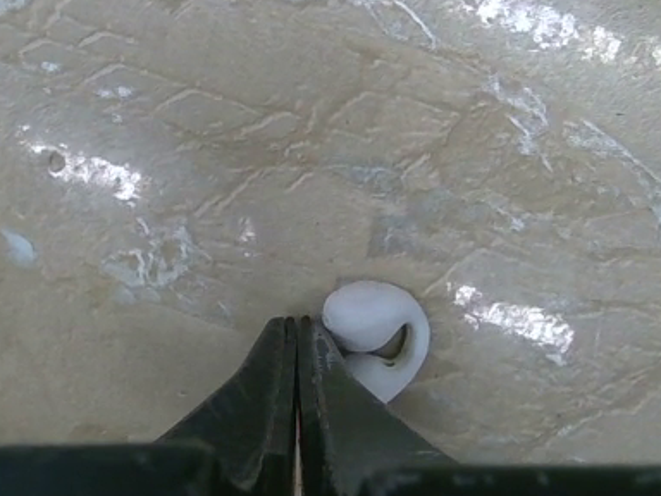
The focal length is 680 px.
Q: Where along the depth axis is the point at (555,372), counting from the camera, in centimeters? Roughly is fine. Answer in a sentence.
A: The depth is 15cm.
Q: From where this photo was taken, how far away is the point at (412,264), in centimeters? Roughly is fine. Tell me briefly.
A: Maybe 15cm.
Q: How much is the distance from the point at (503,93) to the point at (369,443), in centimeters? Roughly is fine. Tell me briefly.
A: About 8cm, straight-line.
